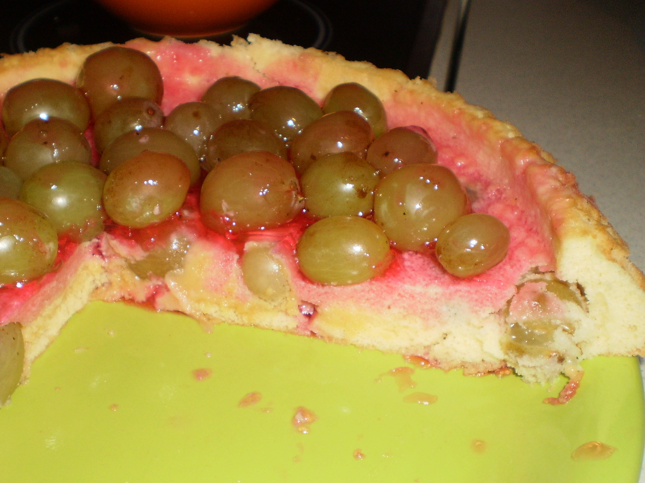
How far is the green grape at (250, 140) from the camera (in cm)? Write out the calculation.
Edges: (203, 164), (287, 152)
Actual size ≈ 2.5 cm
Apparent size = √((287 - 203)² + (164 - 152)²) = 85 px
Focal length ≈ 780 px
Distance from the camera = focal length × actual size / apparent size = 780 × 2.5 / 85 = 22.9 cm
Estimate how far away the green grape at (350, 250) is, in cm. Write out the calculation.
Edges: (297, 253), (391, 253)
Actual size ≈ 2.3 cm
Apparent size = 391 - 297 = 94 px
Distance from the camera = focal length × actual size / apparent size = 780 × 2.3 / 94 = 19.1 cm
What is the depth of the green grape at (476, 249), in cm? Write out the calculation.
Edges: (435, 245), (508, 245)
Actual size ≈ 1.8 cm
Apparent size = 508 - 435 = 73 px
Distance from the camera = focal length × actual size / apparent size = 780 × 1.8 / 73 = 19.2 cm
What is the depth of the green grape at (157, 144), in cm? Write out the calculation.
Edges: (101, 154), (199, 167)
Actual size ≈ 2.8 cm
Apparent size = √((199 - 101)² + (167 - 154)²) = 99 px
Distance from the camera = focal length × actual size / apparent size = 780 × 2.8 / 99 = 22.1 cm
